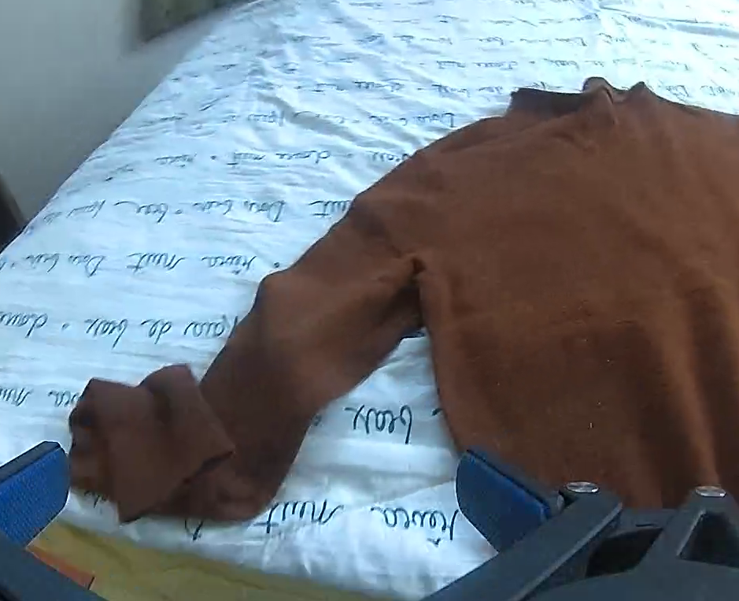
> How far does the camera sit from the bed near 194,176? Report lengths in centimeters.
49.6 centimeters.
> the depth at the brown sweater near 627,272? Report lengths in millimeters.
355 millimeters.
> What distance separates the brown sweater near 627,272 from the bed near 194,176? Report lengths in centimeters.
36.4 centimeters.
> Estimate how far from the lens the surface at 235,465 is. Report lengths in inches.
11.3 inches.
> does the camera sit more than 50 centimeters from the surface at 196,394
No.
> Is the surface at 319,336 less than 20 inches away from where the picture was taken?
Yes.
